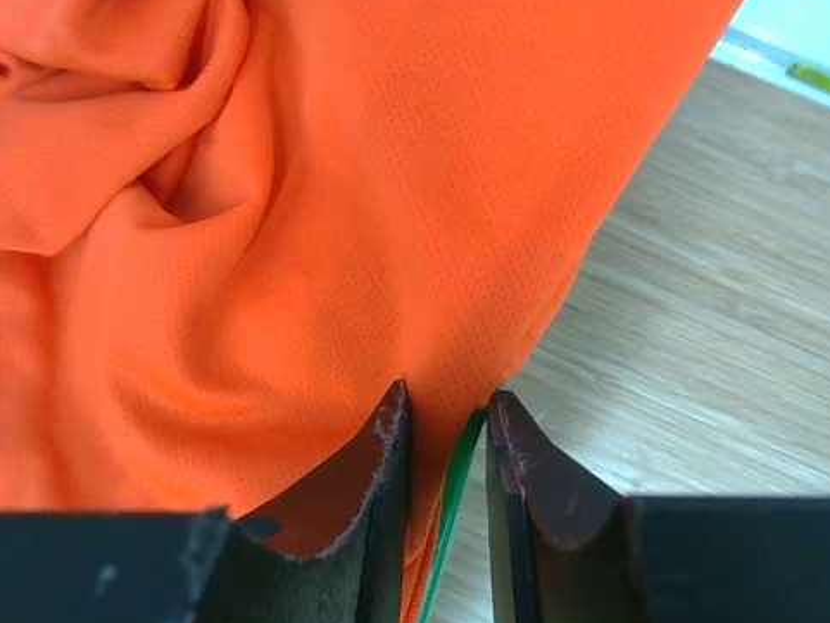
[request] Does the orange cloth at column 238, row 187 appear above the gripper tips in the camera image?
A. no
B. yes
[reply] B.
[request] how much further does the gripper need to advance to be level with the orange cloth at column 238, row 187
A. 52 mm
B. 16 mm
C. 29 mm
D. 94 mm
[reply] A.
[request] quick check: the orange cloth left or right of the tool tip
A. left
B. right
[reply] A.
